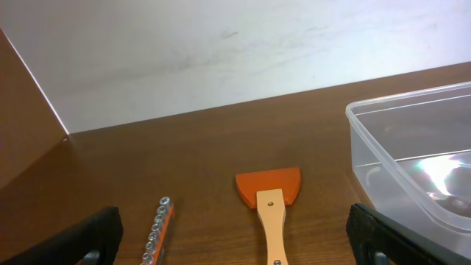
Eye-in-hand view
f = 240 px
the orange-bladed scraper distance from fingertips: 24 cm
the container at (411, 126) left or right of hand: right
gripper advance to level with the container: 21 cm
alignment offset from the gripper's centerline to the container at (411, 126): right: 22 cm, down: 5 cm
